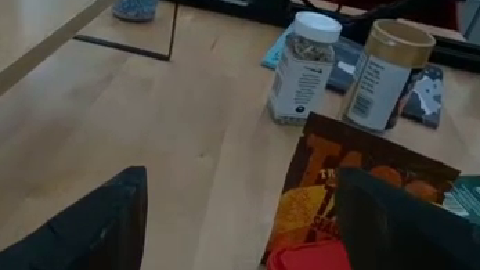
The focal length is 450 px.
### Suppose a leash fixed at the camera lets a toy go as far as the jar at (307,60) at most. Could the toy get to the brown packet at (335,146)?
Yes

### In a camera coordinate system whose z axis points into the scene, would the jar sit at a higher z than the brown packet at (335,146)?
Yes

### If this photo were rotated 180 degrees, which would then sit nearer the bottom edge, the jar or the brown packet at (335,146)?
The jar

